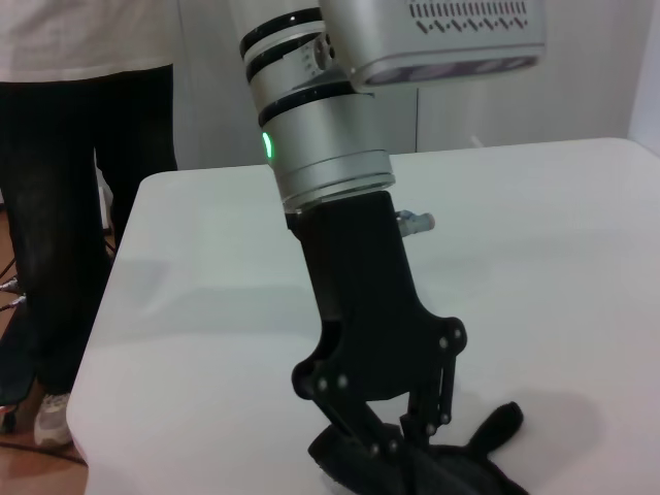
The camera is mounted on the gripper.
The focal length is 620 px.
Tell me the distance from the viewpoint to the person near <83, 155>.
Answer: About 47 inches.
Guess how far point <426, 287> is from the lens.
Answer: About 20 inches.
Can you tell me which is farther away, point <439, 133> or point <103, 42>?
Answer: Point <439, 133>.
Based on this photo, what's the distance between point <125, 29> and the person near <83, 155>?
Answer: About 10 inches.
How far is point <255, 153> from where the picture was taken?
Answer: About 72 inches.
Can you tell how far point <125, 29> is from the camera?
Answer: About 43 inches.
